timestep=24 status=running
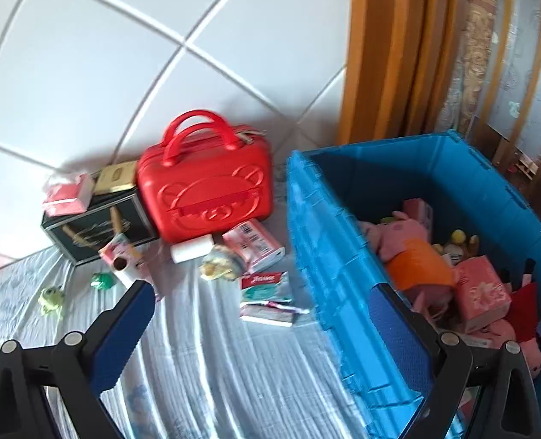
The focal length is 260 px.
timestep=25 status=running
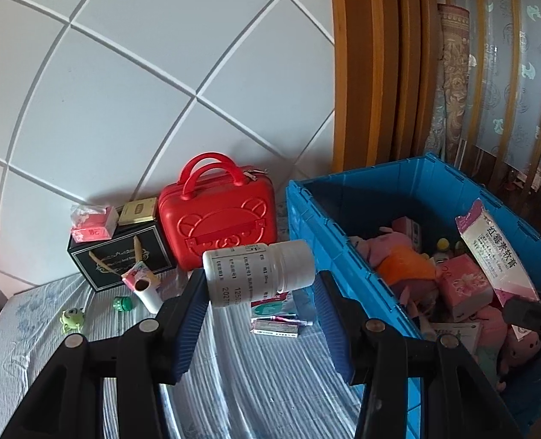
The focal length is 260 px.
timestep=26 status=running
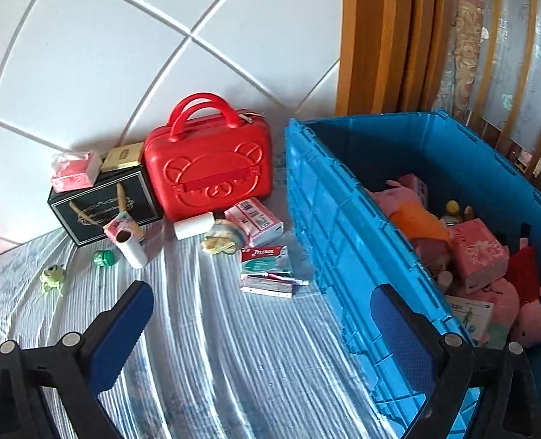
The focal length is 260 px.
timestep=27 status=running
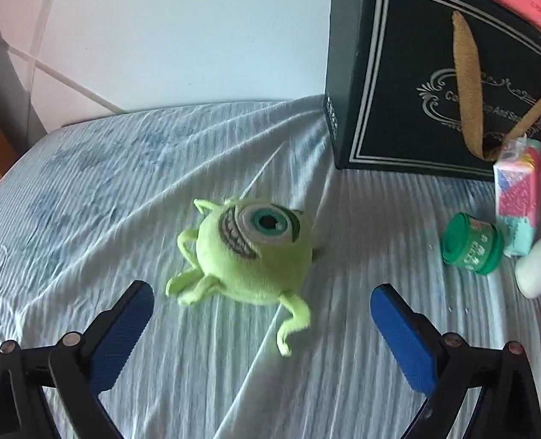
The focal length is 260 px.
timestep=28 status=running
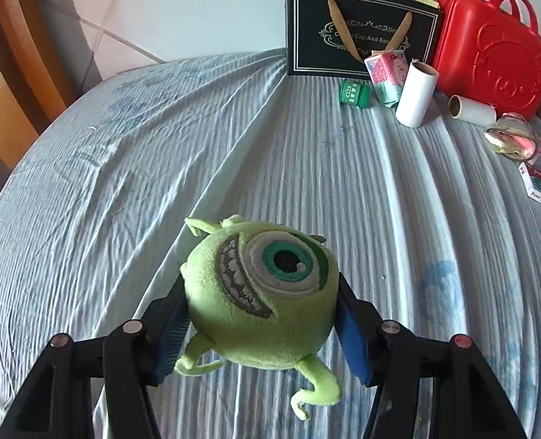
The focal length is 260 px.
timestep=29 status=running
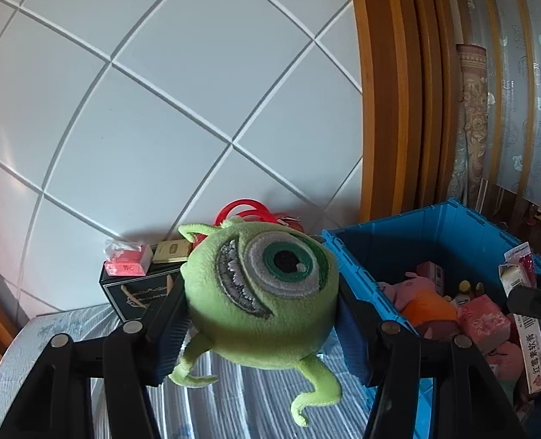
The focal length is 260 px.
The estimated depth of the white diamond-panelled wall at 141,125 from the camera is 60.7 cm.
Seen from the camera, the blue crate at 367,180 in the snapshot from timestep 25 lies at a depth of 55.2 cm.
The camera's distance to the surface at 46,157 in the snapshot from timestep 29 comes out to 52.1 cm.
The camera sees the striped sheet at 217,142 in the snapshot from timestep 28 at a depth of 34.0 cm.
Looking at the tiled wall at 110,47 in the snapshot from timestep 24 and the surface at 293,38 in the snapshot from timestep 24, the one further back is the surface at 293,38 in the snapshot from timestep 24.
